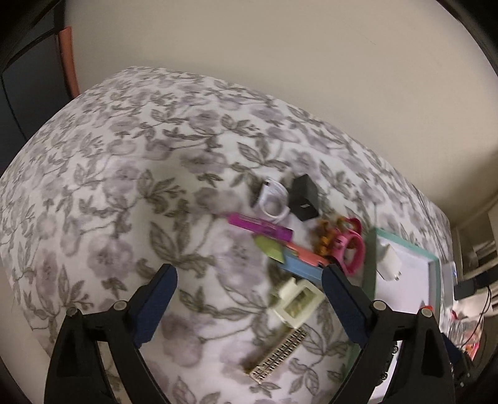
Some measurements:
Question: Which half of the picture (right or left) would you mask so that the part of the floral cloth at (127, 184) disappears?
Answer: left

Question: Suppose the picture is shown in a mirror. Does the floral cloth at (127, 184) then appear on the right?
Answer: yes

